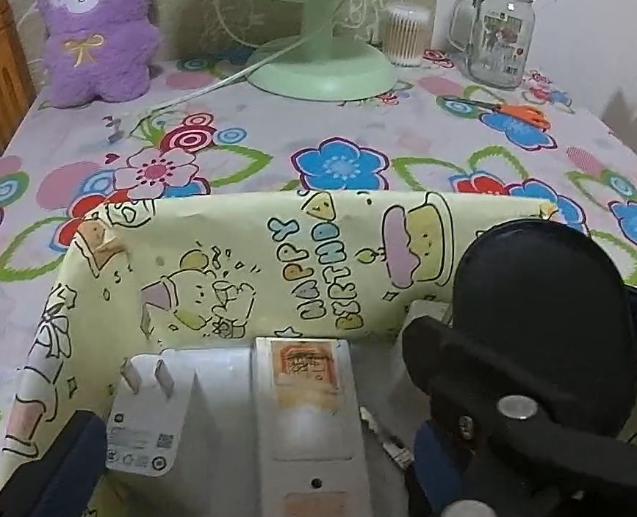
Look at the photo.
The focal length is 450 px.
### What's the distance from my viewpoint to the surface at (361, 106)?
44.0 centimeters.

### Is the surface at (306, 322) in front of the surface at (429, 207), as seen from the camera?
No.

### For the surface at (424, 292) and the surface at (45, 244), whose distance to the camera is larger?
The surface at (45, 244).

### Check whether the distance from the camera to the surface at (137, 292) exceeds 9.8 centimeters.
Yes.

